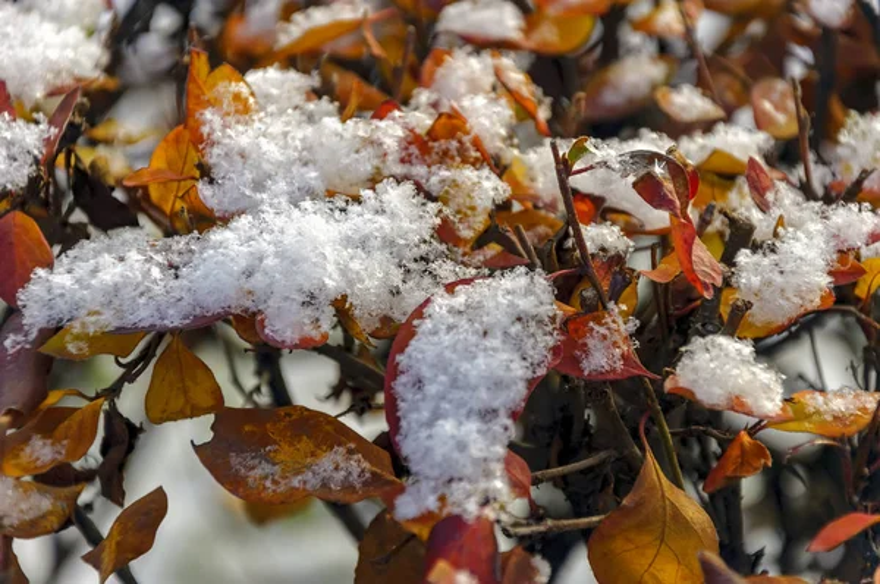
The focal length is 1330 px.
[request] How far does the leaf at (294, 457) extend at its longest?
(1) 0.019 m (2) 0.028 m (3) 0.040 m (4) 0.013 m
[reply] 3
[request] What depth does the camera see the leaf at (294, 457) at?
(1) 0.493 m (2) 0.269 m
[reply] 2
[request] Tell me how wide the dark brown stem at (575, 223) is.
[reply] 0.002 m
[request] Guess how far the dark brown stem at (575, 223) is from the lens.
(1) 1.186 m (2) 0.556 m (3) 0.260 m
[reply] 3
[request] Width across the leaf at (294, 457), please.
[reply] 0.020 m
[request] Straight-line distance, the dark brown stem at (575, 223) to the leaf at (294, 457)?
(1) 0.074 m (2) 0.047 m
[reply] 1
